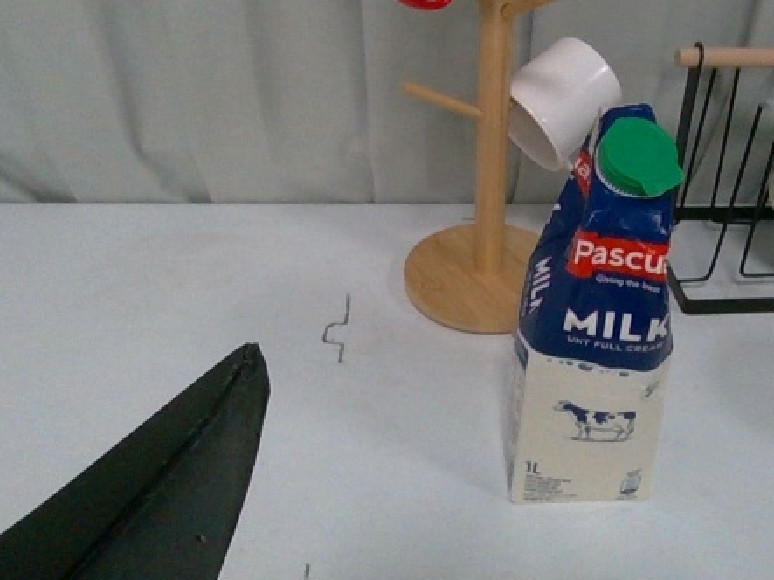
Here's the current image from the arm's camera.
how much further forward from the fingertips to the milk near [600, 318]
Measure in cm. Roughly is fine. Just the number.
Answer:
15
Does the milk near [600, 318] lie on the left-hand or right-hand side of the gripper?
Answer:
right
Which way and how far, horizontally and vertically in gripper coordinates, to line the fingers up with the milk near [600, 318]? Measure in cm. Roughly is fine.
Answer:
right: 4, then down: 11
